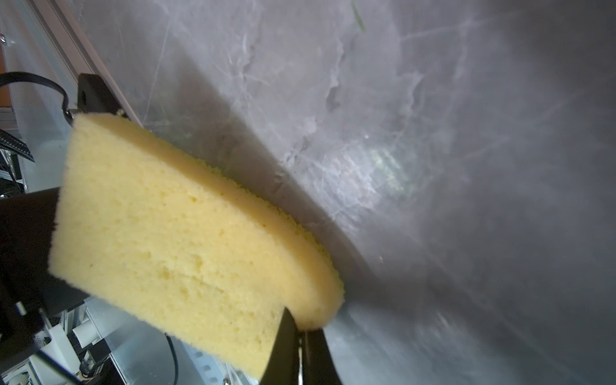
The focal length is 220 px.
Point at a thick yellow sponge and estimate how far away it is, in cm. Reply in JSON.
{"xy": [173, 233], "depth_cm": 9.0}
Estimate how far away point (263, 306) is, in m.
0.087
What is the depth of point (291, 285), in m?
0.079
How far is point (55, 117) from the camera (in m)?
0.223
